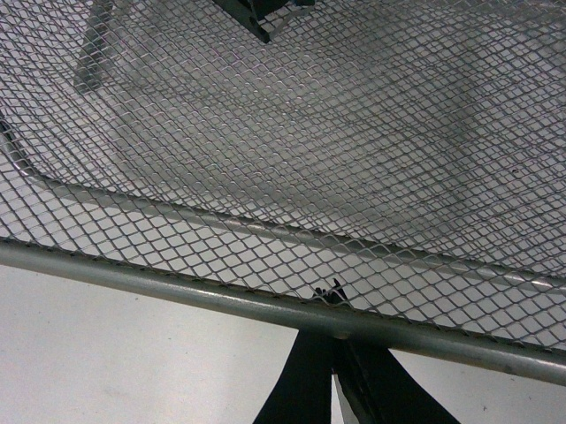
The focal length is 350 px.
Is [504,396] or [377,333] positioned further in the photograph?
[504,396]

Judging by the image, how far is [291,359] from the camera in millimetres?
72

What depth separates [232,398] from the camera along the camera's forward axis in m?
0.162

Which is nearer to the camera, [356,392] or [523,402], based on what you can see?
[356,392]

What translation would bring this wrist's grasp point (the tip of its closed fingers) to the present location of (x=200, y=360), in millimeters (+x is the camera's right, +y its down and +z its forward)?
(-47, 46, 66)

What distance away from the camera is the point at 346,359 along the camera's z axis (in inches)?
2.95

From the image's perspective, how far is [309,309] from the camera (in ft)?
0.254

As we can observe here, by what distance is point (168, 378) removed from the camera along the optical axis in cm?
16.6

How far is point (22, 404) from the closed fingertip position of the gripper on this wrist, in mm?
166

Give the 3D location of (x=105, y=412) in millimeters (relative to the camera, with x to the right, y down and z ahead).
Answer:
(-85, 93, 166)

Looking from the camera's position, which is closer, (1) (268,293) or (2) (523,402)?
(1) (268,293)

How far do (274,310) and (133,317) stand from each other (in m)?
0.123

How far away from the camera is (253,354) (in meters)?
0.165

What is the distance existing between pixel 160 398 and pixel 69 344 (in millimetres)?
54

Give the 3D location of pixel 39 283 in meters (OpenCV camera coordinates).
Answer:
(-0.126, 0.035, 0.179)

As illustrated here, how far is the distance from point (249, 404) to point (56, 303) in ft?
0.360

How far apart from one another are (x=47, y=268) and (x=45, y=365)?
0.130 metres

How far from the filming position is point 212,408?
162 millimetres

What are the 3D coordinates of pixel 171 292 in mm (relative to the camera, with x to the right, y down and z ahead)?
(-24, 17, 76)

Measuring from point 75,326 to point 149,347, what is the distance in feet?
0.133

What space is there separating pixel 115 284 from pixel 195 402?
0.112m

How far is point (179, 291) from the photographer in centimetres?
7.6

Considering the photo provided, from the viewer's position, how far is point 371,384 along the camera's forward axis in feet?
0.215

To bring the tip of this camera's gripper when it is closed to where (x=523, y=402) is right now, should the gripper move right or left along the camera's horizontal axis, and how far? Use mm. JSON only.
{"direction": "right", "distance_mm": 98}

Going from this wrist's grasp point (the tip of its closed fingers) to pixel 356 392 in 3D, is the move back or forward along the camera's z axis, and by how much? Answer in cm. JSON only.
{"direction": "back", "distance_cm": 3.0}
